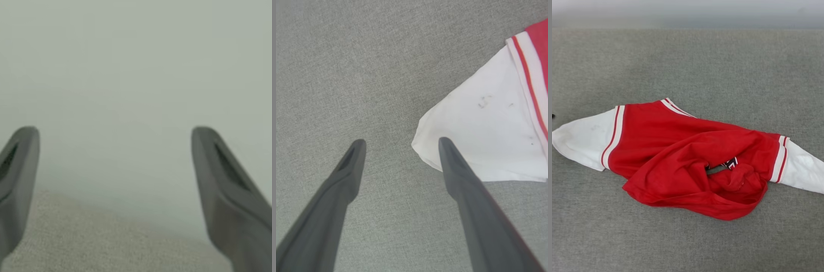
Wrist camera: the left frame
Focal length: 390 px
Which is closer to where the photo was taken from, the point at <20, 156> or the point at <111, 13>?
It looks like the point at <20, 156> is nearer.
From the camera's point of view, which is nearer: the point at <246, 216> or the point at <15, 23>?
The point at <246, 216>, by the look of it.
What's the depth to the point at <235, 66>, in cm?
The depth is 54.7 centimeters.
Find the distance between the point at <129, 150> and the camera. Measure in cm.
61.1 centimeters, roughly.
